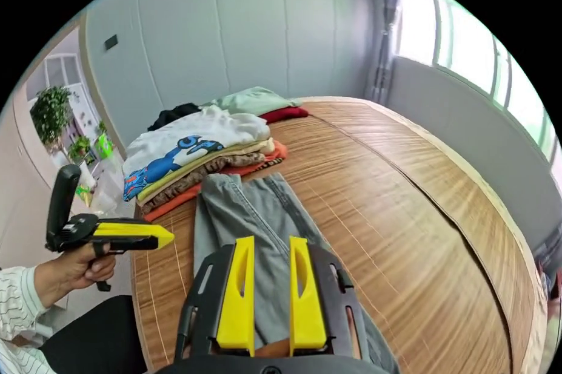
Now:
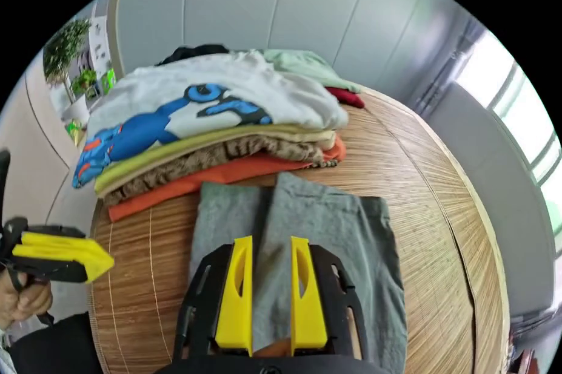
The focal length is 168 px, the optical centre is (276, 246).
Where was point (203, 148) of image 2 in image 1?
[193, 170]
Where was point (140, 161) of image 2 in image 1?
[162, 182]
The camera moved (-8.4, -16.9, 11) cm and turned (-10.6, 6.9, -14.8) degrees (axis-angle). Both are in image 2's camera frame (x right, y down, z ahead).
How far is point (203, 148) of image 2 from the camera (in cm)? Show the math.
In image 1: (193, 170)
Lens distortion: too large to triangulate
Estimated depth ≈ 17.6 cm
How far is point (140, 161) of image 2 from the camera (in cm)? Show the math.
In image 1: (162, 182)
Lens distortion: too large to triangulate
Estimated depth ≈ 14.0 cm
